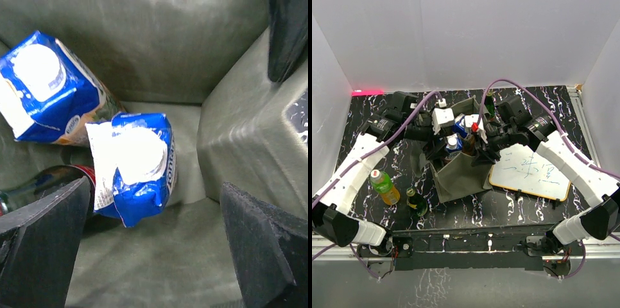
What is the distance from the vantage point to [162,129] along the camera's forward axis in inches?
7.06

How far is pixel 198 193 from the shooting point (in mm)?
390

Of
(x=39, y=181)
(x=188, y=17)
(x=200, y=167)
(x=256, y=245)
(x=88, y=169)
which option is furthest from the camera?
(x=200, y=167)

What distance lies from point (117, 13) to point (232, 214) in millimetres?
172

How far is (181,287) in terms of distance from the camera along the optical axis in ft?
0.47

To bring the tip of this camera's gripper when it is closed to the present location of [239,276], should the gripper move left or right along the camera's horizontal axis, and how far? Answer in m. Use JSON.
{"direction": "right", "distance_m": 0.040}

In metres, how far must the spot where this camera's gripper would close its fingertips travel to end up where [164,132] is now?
0.05

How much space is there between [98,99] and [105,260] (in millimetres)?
135

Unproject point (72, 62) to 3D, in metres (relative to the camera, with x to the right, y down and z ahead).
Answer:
(-0.066, -0.075, 0.205)

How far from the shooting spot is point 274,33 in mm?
128

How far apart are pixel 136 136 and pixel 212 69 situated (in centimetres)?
14.3

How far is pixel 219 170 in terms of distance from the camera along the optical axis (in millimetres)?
252

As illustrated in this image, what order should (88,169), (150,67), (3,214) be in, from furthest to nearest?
(150,67) → (88,169) → (3,214)

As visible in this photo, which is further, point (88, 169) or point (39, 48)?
point (88, 169)

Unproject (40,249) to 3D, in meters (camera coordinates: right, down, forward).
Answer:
(-0.040, 0.034, 0.089)

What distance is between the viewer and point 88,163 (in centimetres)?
35.9

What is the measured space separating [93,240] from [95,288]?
0.08m

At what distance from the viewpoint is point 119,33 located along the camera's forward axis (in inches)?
8.87

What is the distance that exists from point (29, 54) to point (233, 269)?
19.5cm

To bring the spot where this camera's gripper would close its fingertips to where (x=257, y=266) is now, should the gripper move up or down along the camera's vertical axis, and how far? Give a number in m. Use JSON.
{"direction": "down", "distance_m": 0.022}

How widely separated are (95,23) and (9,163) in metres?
0.14

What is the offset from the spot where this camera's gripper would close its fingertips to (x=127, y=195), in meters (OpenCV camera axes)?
(-0.018, 0.009, 0.023)

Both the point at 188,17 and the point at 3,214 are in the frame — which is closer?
the point at 3,214

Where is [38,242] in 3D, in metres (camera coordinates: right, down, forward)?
(-0.041, 0.031, 0.088)

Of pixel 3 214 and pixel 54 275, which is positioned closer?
pixel 54 275

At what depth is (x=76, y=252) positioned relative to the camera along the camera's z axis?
0.423 feet

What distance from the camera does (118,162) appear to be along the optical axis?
16.6 cm
